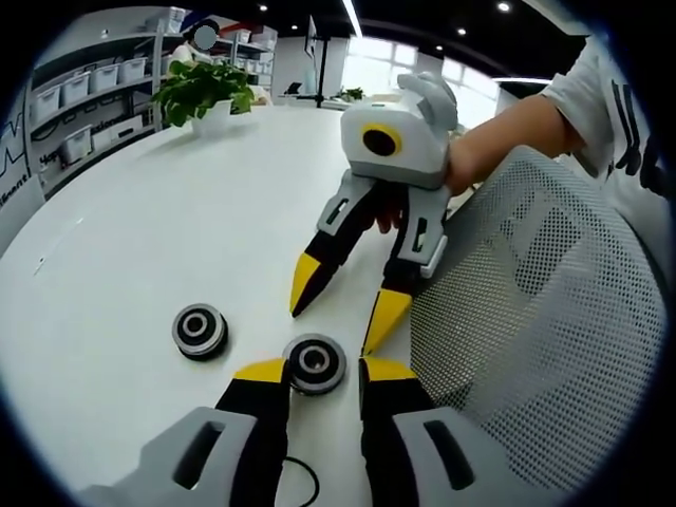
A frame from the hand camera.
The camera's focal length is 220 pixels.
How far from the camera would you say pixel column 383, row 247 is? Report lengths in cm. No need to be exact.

26 cm

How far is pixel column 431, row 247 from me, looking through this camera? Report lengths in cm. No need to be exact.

14 cm

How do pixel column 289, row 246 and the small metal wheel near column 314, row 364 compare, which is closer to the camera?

The small metal wheel near column 314, row 364

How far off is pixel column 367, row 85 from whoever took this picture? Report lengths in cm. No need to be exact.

391 cm

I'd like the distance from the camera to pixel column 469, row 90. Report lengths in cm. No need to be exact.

333 cm

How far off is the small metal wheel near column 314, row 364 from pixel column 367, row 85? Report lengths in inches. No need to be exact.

218 in

